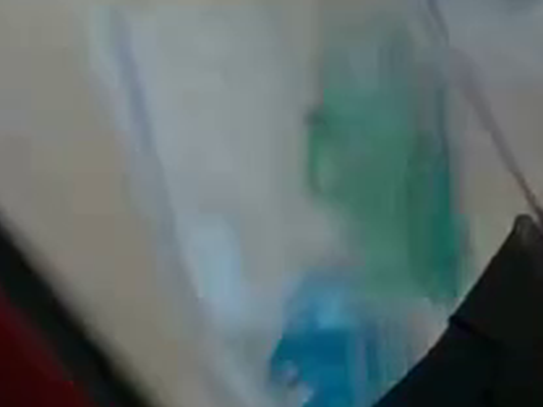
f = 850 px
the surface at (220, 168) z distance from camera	45.6 centimeters
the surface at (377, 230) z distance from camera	40.5 centimeters
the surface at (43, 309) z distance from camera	58.2 centimeters
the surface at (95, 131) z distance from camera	50.5 centimeters
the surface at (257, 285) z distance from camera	47.3 centimeters
